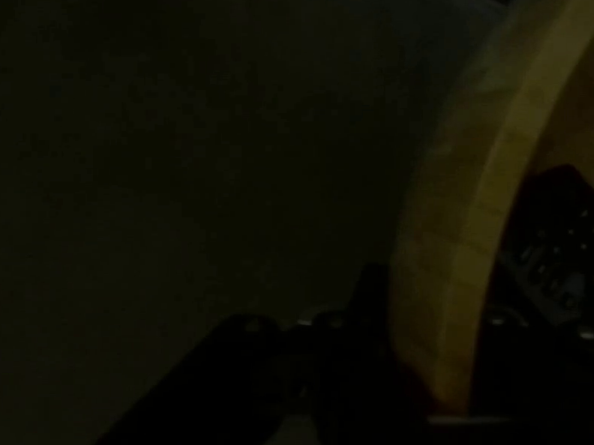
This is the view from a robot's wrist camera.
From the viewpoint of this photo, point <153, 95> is 228 millimeters away.
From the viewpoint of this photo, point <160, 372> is 212 millimeters away.
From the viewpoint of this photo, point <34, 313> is 207 millimeters away.
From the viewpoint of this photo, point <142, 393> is 210 millimeters away.
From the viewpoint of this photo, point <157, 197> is 222 millimeters away.
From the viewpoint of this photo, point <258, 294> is 224 millimeters away.
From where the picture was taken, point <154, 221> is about 221 millimeters away.
